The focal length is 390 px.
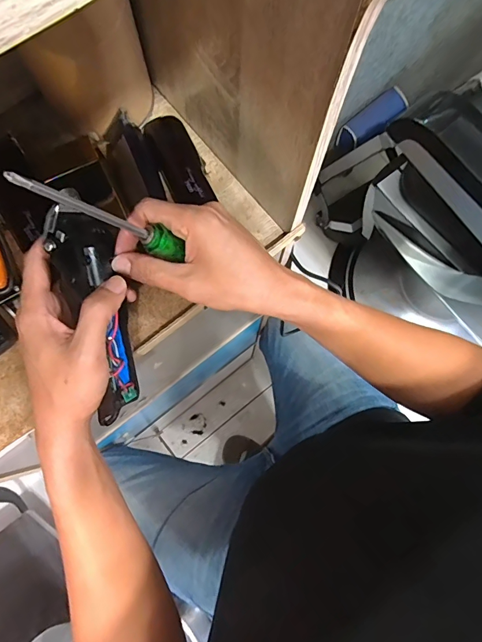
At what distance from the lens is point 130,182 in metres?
0.370

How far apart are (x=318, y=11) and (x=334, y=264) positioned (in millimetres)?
1134

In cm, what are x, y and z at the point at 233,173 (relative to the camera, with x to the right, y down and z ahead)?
(-0.8, -15.0, 40.1)

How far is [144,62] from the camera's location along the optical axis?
15.26 inches

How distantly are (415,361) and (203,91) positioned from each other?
31.2cm

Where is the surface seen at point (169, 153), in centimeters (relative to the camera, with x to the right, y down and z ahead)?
(-7.2, -16.9, 39.8)

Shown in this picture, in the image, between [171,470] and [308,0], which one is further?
[171,470]

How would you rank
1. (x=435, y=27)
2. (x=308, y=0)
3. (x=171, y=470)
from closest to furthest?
1. (x=308, y=0)
2. (x=171, y=470)
3. (x=435, y=27)

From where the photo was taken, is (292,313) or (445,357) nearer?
(292,313)

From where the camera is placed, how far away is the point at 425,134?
0.530 m

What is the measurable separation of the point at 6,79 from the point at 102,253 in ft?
0.802

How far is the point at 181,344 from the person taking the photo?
0.636m

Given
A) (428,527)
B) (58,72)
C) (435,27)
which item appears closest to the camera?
(428,527)

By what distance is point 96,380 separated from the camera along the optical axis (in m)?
0.294

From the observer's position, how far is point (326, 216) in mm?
1228

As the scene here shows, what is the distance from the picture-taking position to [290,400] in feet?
2.269

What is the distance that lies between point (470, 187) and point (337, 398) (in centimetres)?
36.6

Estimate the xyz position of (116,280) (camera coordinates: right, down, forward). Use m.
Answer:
(-0.096, -0.031, 0.303)

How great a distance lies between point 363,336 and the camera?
0.355 m

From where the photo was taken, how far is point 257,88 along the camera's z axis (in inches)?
10.76

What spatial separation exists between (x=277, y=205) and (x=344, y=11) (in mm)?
194

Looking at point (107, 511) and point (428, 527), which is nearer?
point (428, 527)

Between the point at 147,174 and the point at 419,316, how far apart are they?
103.9 cm
